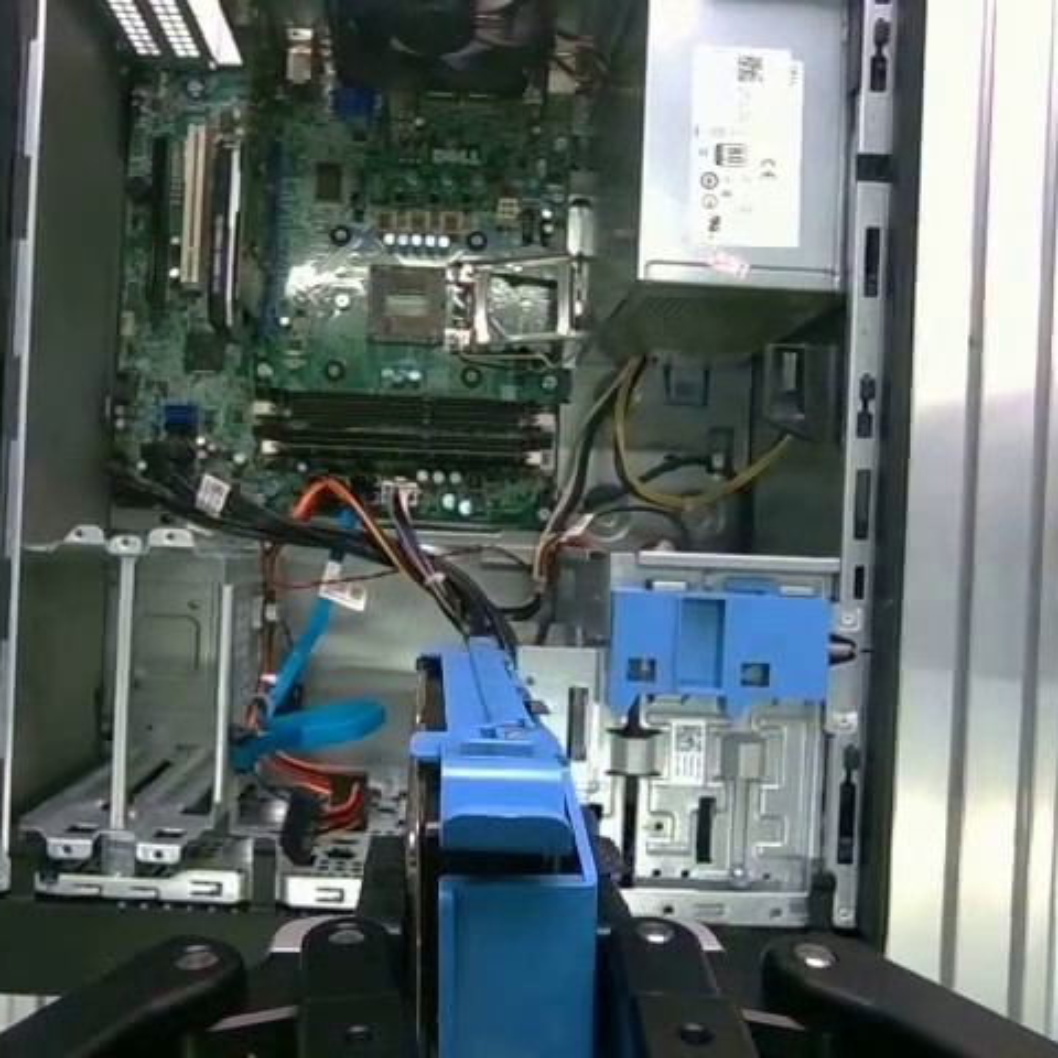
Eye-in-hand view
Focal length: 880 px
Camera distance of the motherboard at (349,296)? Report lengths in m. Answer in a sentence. From the viewpoint of this photo, the motherboard at (349,296) is 0.480 meters away.
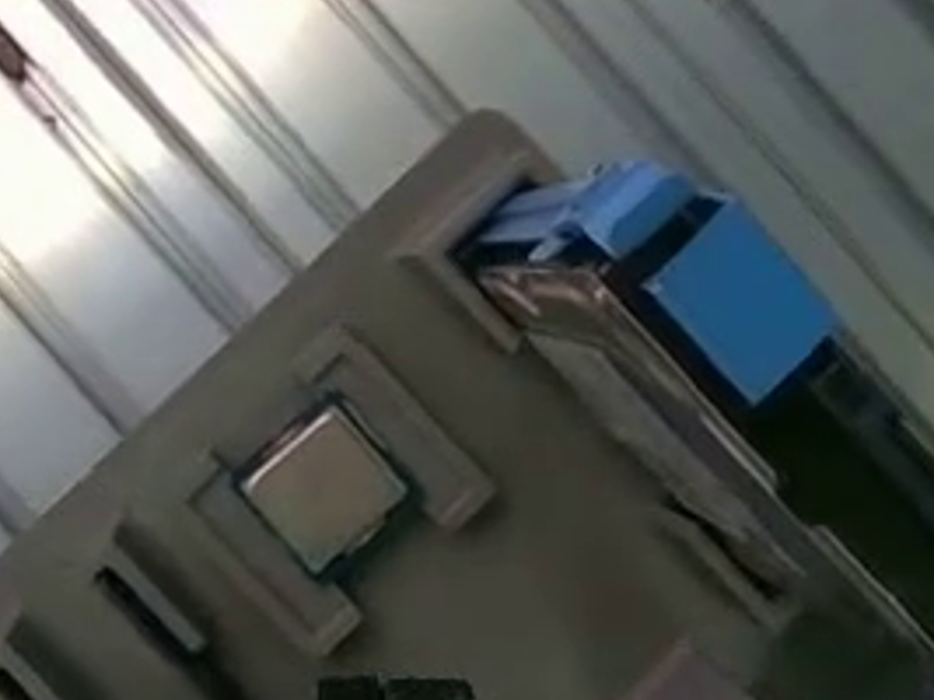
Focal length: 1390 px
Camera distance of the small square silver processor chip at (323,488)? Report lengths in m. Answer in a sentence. From the viewpoint of this photo, the small square silver processor chip at (323,488) is 0.353 meters away.
